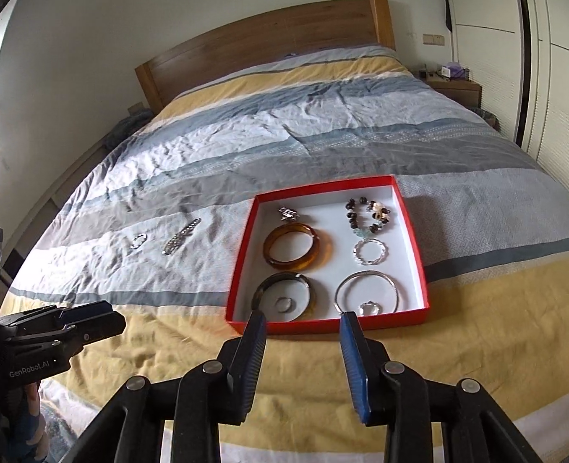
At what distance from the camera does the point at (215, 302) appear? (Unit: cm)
31.3 cm.
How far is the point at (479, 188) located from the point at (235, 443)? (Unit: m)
0.474 m.
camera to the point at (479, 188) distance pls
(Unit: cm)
32.4 cm.
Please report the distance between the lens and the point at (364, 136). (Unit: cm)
54.1 cm.
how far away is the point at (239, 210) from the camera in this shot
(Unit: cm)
43.9 cm.
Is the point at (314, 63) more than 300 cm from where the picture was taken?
No.
